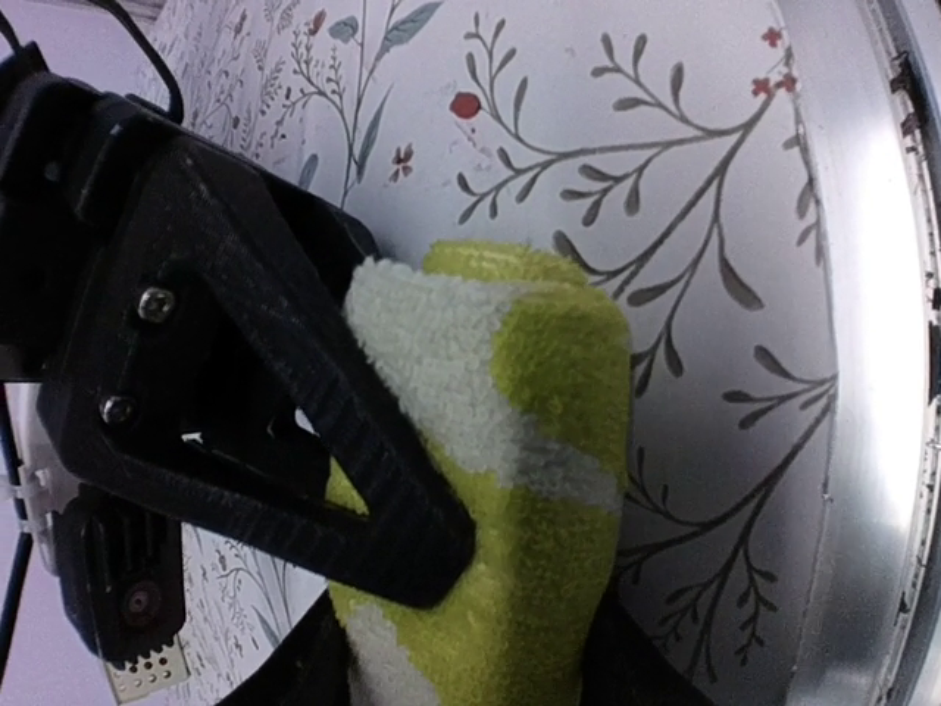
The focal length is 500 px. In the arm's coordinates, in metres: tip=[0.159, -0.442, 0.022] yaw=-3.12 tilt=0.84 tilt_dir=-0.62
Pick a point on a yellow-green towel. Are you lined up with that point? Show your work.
Yellow-green towel: pixel (497, 349)
Where the gripper would land if lowered vertically: (467, 599)
Gap right in the picture ≈ 0.024 m
Gap up in the picture ≈ 0.050 m
Picture right, in the arm's axes = (cos(yaw), sin(yaw)) = (cos(-3.12), sin(-3.12)) = (-1.000, -0.022)
Picture up, in the arm's axes = (-sin(yaw), cos(yaw)) = (0.022, -1.000)
Move = gap right × picture right + gap up × picture up = 0.024 × (-1.000, -0.022) + 0.050 × (0.022, -1.000) = (-0.023, -0.051) m
Target = tip + move = (0.159, -0.442) + (-0.023, -0.051) = (0.136, -0.493) m
Distance to move = √((-0.023)² + (-0.051)²) = 0.056 m
Lined up (within 0.02 m)? 0.056 ≥ 0.02, so no
